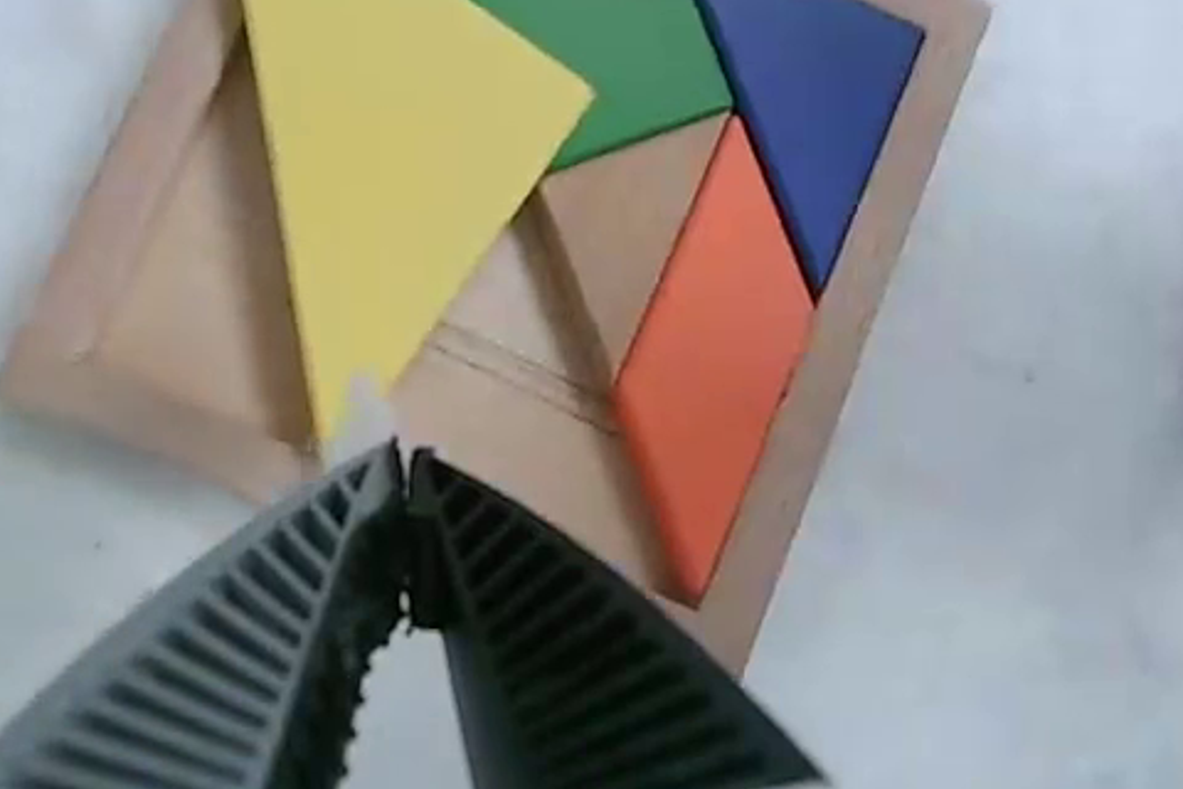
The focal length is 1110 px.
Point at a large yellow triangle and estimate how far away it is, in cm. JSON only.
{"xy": [380, 134], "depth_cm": 16.3}
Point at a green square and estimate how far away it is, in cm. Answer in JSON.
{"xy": [607, 25], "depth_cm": 17.4}
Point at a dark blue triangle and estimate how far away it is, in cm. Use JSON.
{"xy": [804, 87], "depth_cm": 17.7}
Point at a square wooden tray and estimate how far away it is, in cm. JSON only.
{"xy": [173, 294], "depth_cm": 16.5}
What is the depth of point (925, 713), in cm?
17.6
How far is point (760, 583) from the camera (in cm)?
17.2
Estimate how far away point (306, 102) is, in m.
0.162
